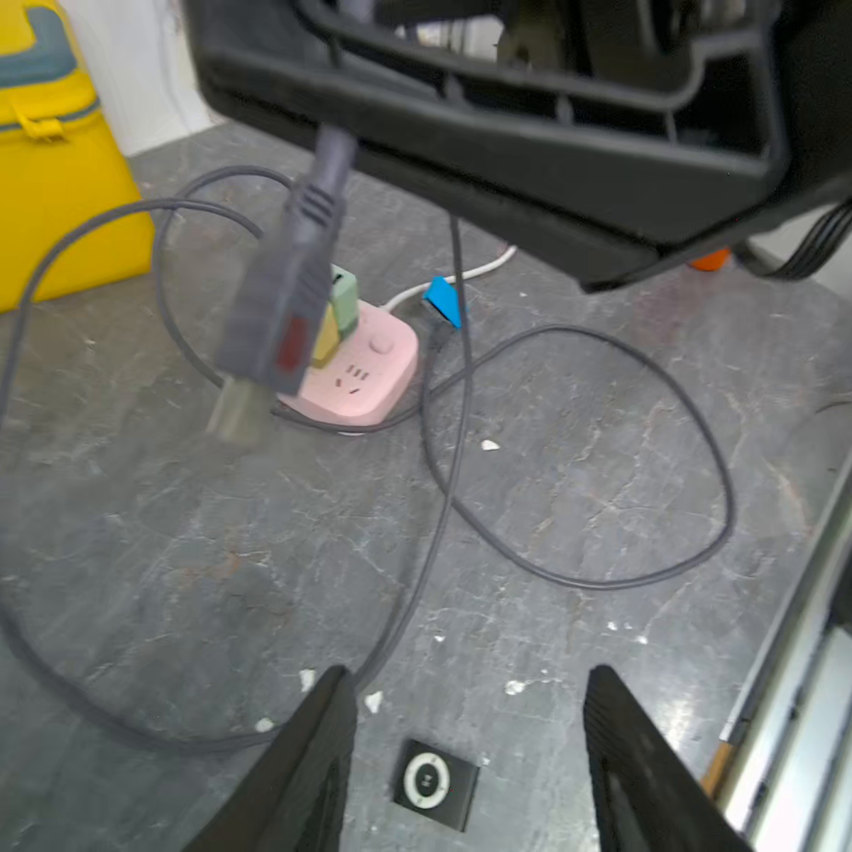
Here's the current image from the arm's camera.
What distance lies between the pink power strip @ (x=361, y=375) and the tips of the gripper?
=> About 28.2 centimetres.
